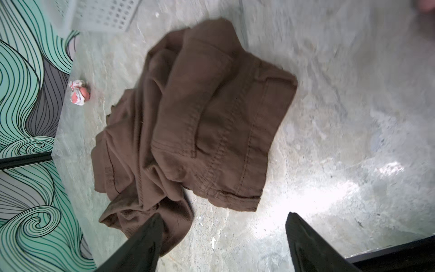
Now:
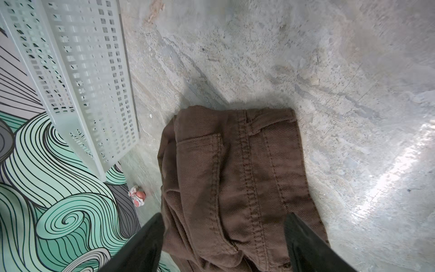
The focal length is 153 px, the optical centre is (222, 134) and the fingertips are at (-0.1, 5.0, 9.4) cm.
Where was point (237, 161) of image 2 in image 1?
[236, 89]
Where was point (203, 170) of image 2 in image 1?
[201, 78]
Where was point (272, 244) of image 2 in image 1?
[225, 168]
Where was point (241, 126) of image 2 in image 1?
[252, 66]
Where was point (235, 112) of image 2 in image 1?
[251, 55]
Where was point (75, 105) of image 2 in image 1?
out of view
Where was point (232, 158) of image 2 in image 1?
[233, 84]
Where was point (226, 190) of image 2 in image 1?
[215, 104]
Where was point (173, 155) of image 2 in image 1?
[170, 57]
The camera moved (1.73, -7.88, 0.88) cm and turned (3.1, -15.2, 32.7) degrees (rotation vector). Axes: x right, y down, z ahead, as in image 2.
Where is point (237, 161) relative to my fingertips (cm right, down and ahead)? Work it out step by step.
Same point in image 1: (236, 89)
Lens distortion: small
Without the rotation = (236, 89) rotated by (-3.1, 15.2, -32.7) degrees = (250, 84)
Parallax in y = 84 - 161 = -77 px
Pixels from centre = 84 - 134 = -50 px
Depth = (focal length * move down - pixels from centre * move ahead) / parallax = (153 * (-7.88) - (-50) * 0.88) / (-77) = (-1205.64 - (-44)) / (-77) = -1161.64 / (-77) = 15.1 cm
Right of the camera ≈ 1.5 cm
Down from the camera ≈ 2.5 cm
Offset = (right, down, depth) - fingertips = (1.5, 2.5, 15.1) - (-0.1, 5.0, 9.4) = (1.6, -2.5, 5.7) cm
Between the fingers? no
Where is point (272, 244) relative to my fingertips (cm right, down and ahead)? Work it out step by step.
Same point in image 1: (225, 168)
Lens distortion: small
Without the rotation = (225, 168) rotated by (-3.1, 15.2, -32.7) degrees = (287, 159)
Parallax in y = 159 - 244 = -85 px
Pixels from centre = 159 - 134 = 25 px
Depth = (focal length * move down - pixels from centre * move ahead) / parallax = (153 * (-7.88) - 25 * 0.88) / (-85) = (-1205.64 - 22) / (-85) = -1227.64 / (-85) = 14.4 cm
Right of the camera ≈ 4.7 cm
Down from the camera ≈ 9.8 cm
Offset = (right, down, depth) - fingertips = (4.7, 9.8, 14.4) - (-0.1, 5.0, 9.4) = (4.8, 4.8, 5.0) cm
Between the fingers? no
